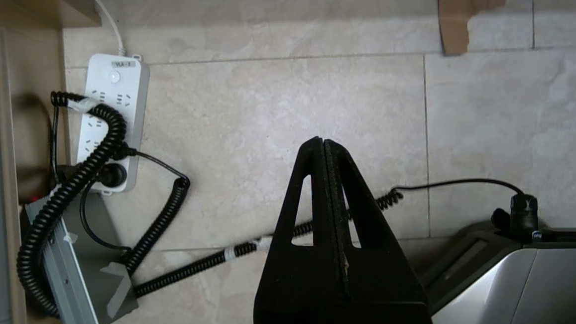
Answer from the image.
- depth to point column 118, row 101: 55.0 centimetres.
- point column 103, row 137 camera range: 55.5 centimetres.
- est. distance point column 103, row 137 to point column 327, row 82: 39.6 centimetres.
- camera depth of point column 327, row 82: 57.9 centimetres.
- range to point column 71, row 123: 57.7 centimetres.
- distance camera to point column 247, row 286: 59.5 centimetres.
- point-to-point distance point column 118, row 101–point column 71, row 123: 10.5 centimetres.
